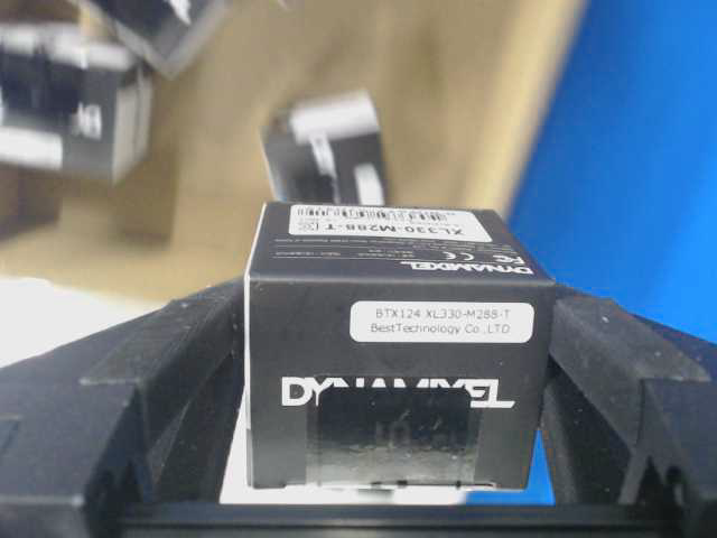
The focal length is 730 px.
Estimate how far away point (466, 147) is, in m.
0.351
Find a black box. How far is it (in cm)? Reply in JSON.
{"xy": [399, 322], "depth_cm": 12.4}
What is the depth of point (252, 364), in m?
0.126
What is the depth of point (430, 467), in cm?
13.5
